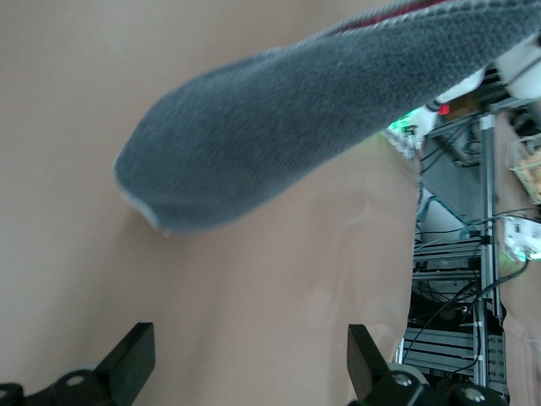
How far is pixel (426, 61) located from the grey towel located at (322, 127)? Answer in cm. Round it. 7 centimetres
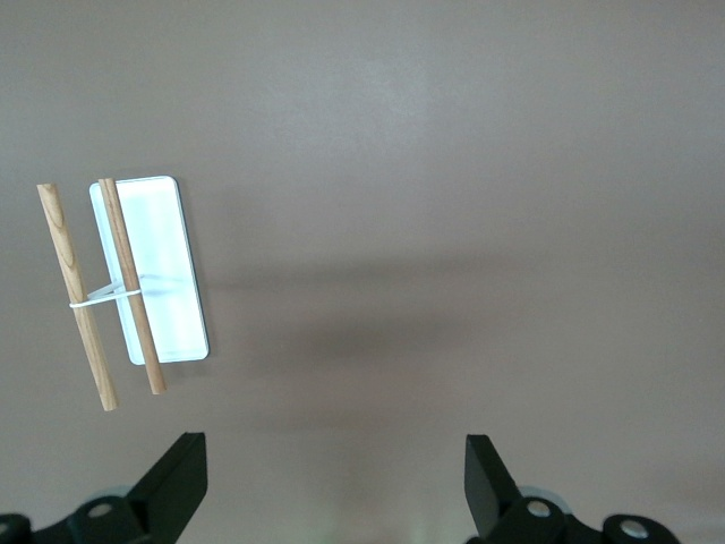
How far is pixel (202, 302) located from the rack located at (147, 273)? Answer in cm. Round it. 8 centimetres
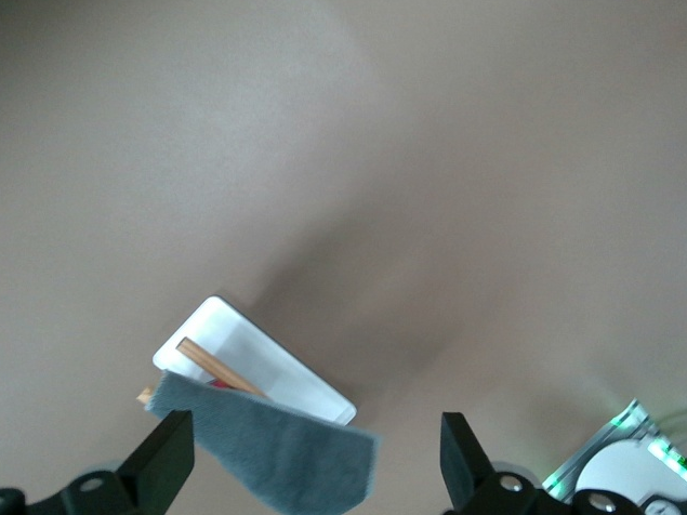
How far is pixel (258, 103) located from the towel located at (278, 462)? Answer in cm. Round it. 35 centimetres
